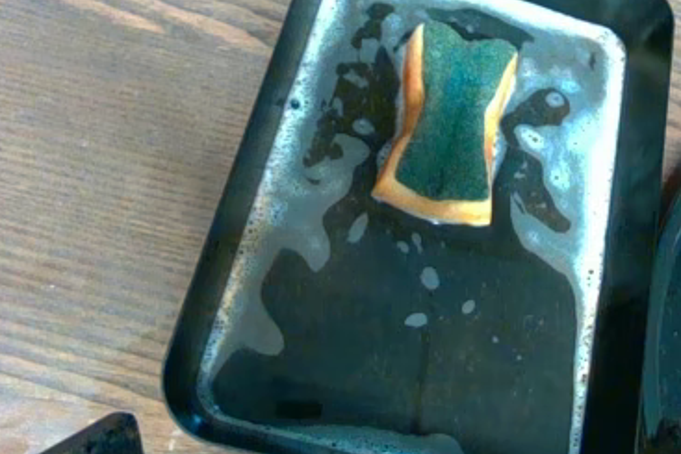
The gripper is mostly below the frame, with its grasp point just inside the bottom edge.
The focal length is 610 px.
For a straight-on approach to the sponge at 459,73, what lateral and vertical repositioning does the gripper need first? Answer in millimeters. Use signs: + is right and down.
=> [+30, -15]
